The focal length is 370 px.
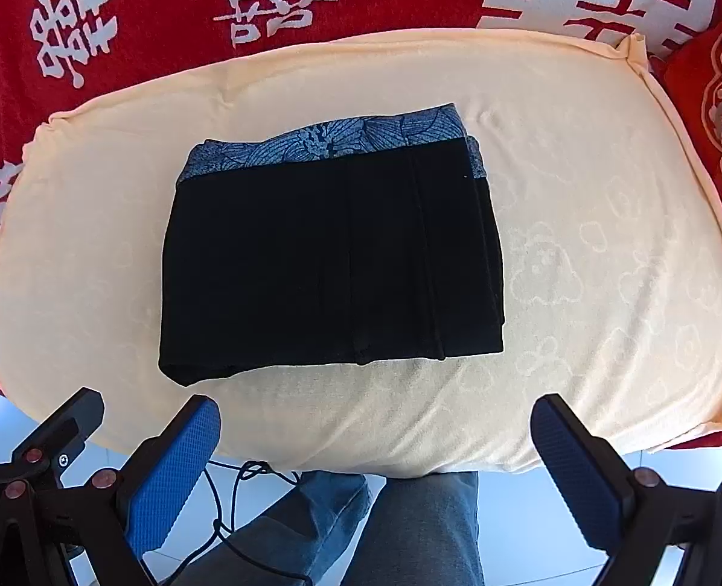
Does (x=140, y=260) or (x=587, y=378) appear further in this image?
(x=140, y=260)

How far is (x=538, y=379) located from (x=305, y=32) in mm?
485

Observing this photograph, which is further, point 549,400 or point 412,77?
point 412,77

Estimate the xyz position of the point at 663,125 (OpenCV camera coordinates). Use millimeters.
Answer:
(397, -224, 330)

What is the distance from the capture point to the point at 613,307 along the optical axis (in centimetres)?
30.2

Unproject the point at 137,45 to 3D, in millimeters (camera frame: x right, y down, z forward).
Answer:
(-333, -360, 378)

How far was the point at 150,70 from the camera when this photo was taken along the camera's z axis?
42.7 centimetres

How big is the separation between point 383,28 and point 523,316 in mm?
385

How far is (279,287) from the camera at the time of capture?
280mm

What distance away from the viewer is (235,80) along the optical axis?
1.422 ft

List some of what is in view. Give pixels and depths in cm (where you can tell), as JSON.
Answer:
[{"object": "pale peach cushion", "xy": [594, 267], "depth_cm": 30.6}, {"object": "folded black pants", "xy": [332, 257], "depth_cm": 27.6}, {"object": "thin black cable", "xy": [233, 506]}]

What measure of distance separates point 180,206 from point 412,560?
393 mm

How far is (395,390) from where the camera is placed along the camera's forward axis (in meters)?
0.331

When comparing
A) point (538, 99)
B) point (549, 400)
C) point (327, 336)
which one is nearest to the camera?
point (549, 400)

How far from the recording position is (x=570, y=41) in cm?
36.2

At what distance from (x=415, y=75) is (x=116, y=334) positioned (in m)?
0.485

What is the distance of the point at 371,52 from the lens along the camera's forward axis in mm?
402

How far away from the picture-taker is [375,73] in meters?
0.400
